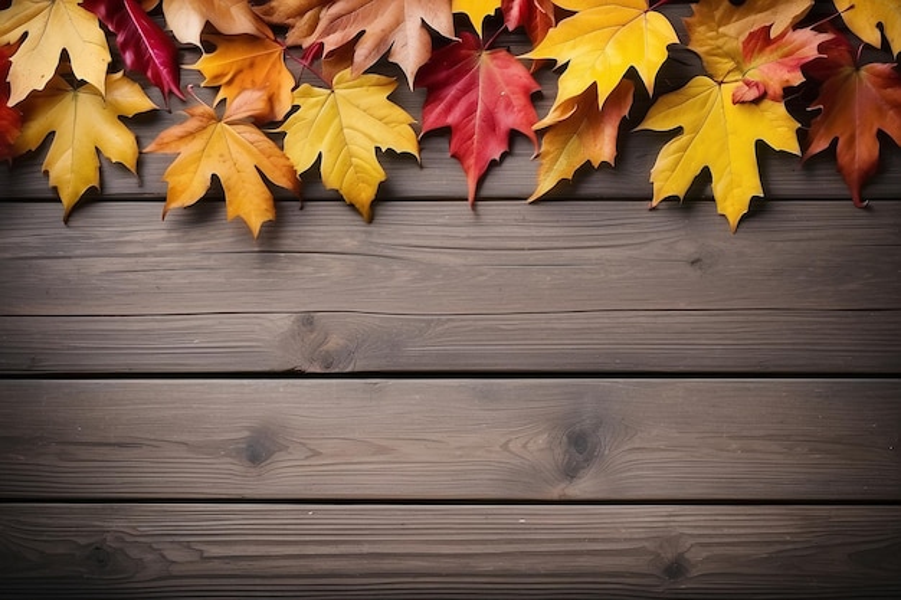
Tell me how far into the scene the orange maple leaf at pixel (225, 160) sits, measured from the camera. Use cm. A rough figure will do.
69 cm

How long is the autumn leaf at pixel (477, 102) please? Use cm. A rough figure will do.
11 cm

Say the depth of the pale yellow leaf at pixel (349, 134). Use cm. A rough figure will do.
69 cm

